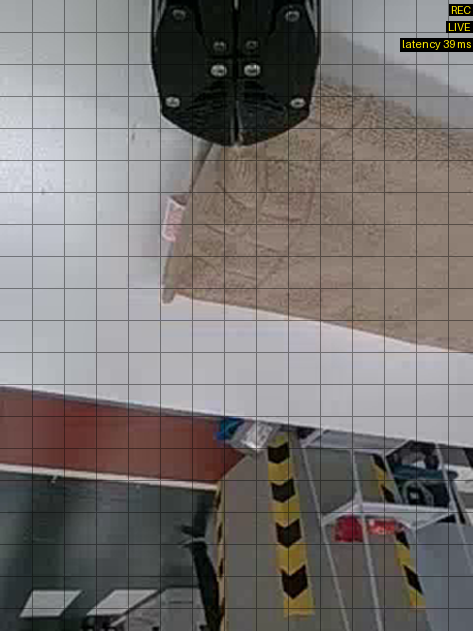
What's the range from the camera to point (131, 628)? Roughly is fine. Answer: about 7.1m
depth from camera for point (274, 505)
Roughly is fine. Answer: about 2.1m
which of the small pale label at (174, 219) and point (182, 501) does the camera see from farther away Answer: point (182, 501)
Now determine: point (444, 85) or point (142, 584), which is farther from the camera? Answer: point (142, 584)
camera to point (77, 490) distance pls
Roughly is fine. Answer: about 2.9m
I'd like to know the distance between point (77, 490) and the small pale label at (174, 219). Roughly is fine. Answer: about 3.1m
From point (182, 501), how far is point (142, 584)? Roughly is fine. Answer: about 3.3m
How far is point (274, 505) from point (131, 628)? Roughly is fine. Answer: about 6.7m
